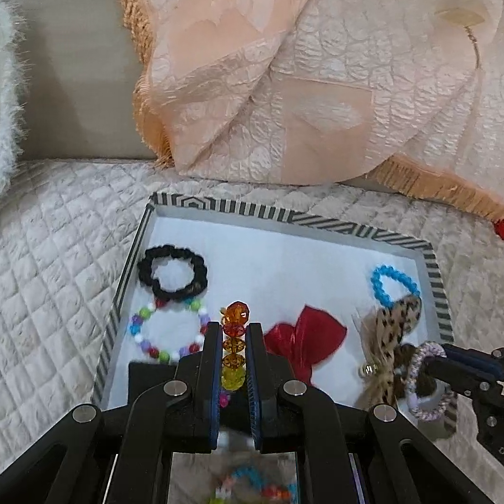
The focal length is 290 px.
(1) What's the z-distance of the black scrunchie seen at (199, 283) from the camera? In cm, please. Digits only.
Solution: 27
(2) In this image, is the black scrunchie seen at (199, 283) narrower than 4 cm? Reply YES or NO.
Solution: NO
